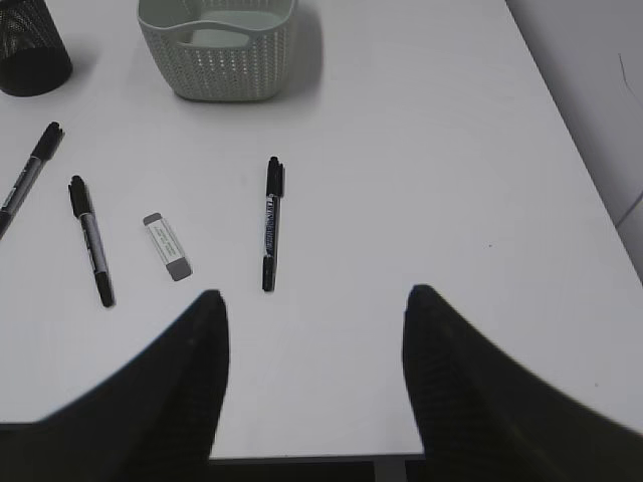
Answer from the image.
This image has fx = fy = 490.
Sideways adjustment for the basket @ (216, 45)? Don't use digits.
nine centimetres left
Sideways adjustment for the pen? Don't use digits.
three centimetres left
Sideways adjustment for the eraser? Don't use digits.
eleven centimetres left
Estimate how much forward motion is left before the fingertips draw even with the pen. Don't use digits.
twenty-seven centimetres
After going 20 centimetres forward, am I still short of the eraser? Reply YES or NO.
YES
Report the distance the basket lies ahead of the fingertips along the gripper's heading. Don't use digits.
thirty-nine centimetres
